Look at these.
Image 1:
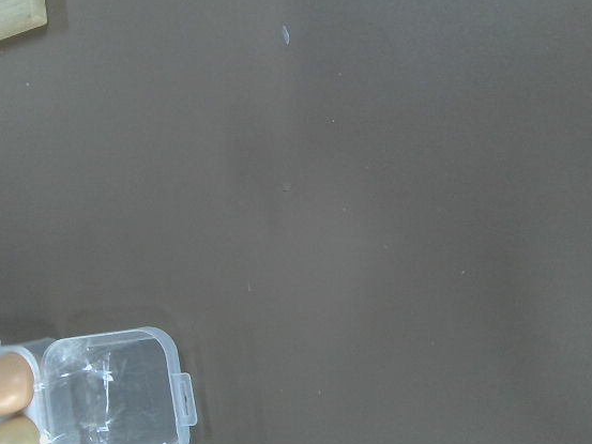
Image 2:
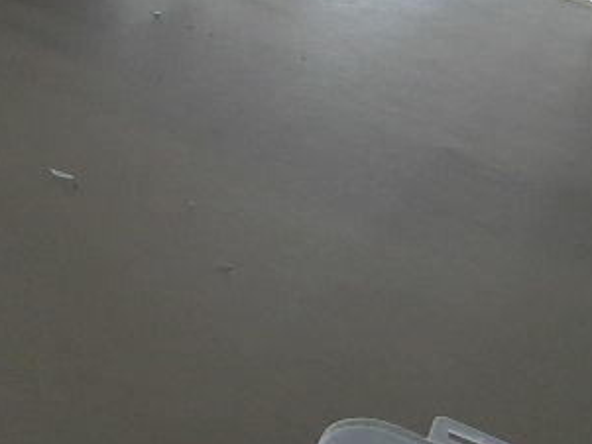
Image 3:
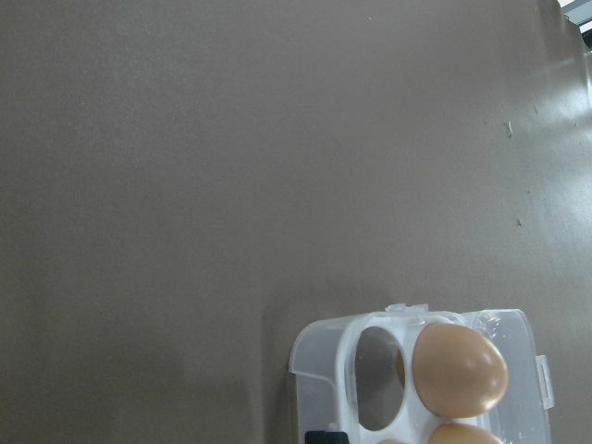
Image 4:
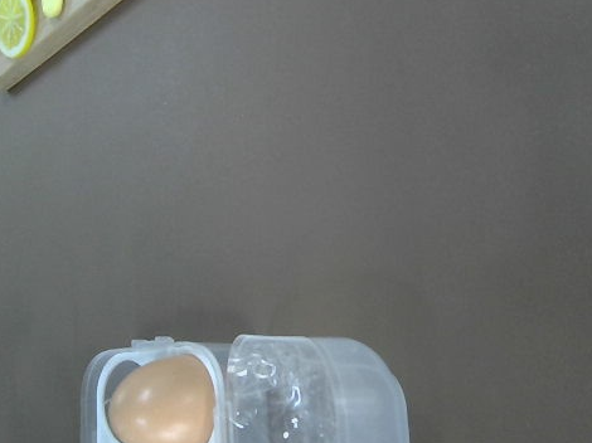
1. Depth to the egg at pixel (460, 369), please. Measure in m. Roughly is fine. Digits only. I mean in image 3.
0.18
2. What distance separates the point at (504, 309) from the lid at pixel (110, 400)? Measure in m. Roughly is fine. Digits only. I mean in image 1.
0.29
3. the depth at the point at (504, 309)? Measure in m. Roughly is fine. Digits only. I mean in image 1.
0.30
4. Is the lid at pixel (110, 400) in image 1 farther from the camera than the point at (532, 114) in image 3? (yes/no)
No
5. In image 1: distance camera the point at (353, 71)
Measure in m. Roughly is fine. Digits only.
0.33
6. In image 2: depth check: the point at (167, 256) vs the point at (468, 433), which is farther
point at (167, 256)
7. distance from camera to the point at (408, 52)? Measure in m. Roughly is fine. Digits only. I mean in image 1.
0.32
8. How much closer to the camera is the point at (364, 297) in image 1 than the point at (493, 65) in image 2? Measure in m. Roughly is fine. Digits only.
0.47
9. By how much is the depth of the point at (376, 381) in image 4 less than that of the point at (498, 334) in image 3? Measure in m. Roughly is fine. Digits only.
0.09
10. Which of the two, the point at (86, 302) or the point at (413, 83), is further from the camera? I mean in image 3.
point at (413, 83)
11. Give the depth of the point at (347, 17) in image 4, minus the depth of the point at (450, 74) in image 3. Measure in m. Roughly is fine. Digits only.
-0.10
